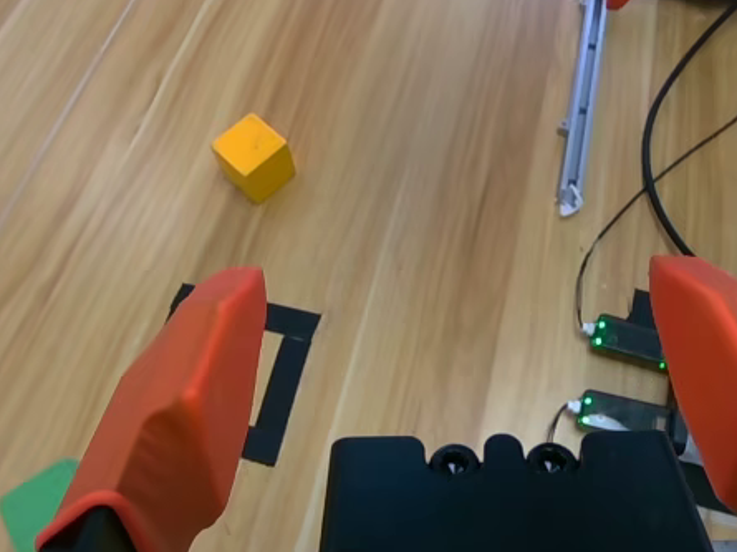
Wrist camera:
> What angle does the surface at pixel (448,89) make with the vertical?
90 degrees
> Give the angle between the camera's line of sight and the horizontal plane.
65 degrees
